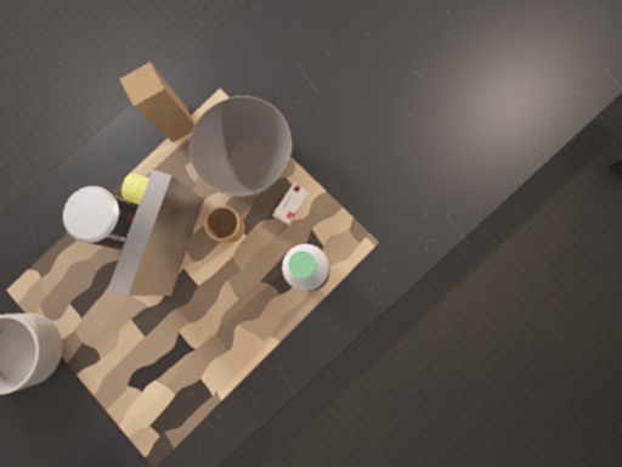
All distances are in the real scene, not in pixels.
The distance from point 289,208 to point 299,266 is 18.0 centimetres.
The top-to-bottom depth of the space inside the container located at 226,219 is 4.4 centimetres.
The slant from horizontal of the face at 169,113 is 90 deg.
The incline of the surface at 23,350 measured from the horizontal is 0 deg.
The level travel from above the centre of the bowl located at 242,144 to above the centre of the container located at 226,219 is 10.7 centimetres.
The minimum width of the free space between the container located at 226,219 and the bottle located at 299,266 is 8.8 centimetres.
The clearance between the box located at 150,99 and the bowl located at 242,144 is 3.2 centimetres.
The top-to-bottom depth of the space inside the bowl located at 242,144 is 7.1 centimetres.
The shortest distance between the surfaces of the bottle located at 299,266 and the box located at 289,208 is 5.0 centimetres.
